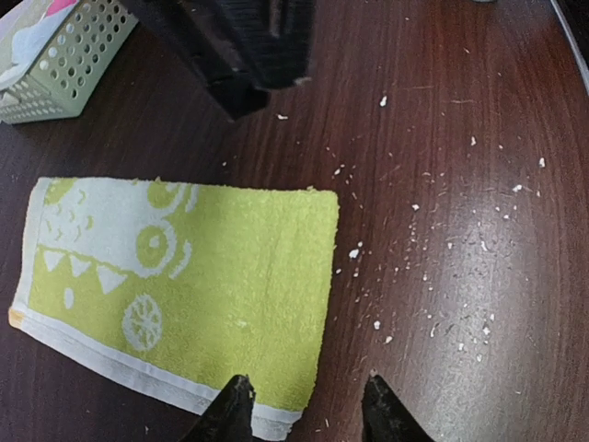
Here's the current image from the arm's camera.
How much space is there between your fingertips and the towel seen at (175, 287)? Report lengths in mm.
around 103 mm
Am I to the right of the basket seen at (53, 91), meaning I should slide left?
yes
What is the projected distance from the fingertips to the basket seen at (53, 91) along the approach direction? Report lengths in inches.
around 6.5 in
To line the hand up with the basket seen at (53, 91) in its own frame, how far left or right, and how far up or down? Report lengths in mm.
226 mm to the left and 119 mm up
